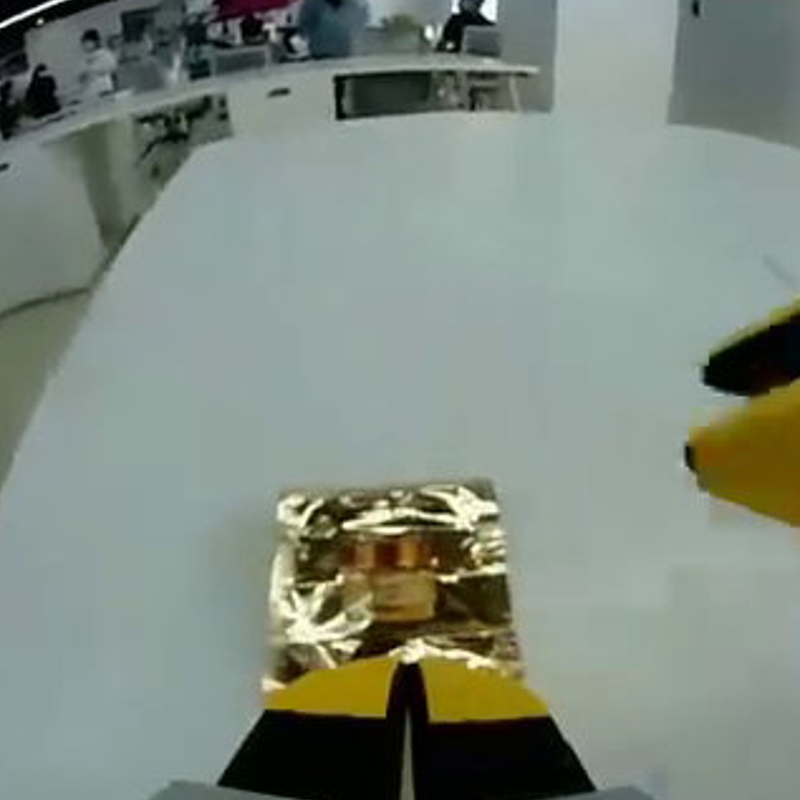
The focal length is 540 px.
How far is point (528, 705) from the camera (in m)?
0.083
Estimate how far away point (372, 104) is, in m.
2.498
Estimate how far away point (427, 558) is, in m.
0.145
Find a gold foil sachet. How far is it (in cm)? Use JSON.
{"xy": [382, 569], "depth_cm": 14.3}
